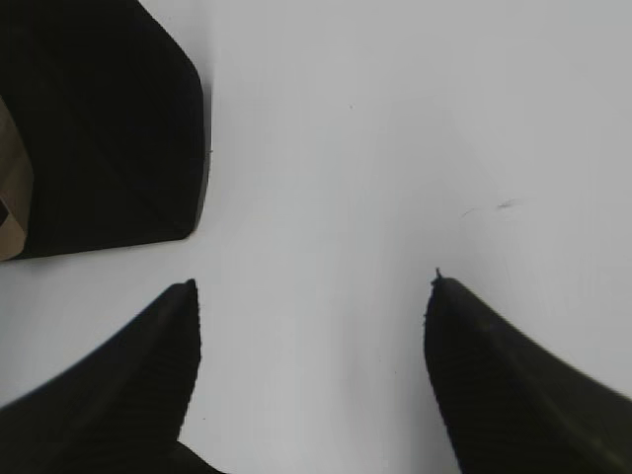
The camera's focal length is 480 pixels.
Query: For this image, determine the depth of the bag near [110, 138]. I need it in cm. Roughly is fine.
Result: Maybe 29 cm.
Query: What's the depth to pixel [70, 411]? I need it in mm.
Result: It's 68 mm away.
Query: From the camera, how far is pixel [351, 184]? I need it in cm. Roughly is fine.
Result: Close to 38 cm.
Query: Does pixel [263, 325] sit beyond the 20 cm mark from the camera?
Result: yes
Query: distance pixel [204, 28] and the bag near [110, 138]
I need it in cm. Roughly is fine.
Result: Around 21 cm.
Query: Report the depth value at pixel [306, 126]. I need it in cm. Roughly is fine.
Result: It's about 40 cm away.
